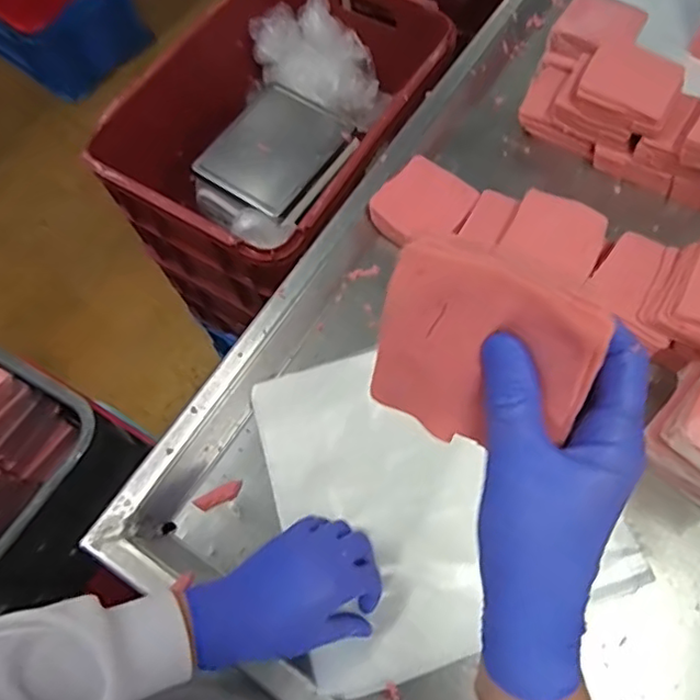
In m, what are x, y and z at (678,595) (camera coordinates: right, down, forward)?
(0.277, 0.206, 0.512)

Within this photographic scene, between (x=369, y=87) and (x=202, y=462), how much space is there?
749mm

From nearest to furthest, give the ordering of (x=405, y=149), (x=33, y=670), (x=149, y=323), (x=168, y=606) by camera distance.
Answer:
(x=33, y=670), (x=168, y=606), (x=405, y=149), (x=149, y=323)

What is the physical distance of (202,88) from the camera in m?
1.035

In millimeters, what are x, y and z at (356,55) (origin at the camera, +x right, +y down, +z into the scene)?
(11, -515, 1059)

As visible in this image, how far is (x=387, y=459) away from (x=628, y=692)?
27.0 centimetres

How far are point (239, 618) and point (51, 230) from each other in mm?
1592

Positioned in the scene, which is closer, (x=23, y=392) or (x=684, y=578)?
(x=684, y=578)

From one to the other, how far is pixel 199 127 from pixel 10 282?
994 mm

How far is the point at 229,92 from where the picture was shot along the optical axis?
107.2cm

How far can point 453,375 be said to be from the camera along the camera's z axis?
279mm

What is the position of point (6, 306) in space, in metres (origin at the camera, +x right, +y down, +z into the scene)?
(-0.959, -0.123, 1.778)

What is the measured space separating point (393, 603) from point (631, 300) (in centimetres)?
34.6

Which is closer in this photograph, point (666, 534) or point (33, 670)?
point (33, 670)

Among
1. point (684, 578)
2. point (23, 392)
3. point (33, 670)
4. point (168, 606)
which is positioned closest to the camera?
point (33, 670)

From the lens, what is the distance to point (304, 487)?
590 mm

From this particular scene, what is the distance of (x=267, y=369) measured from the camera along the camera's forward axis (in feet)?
2.068

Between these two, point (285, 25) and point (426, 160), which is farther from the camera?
point (285, 25)

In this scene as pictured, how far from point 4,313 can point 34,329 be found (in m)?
0.097

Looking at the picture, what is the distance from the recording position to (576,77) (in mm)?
657

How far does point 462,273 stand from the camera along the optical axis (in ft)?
0.823

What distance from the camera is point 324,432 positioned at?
60.6 cm

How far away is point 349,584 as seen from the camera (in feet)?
1.622
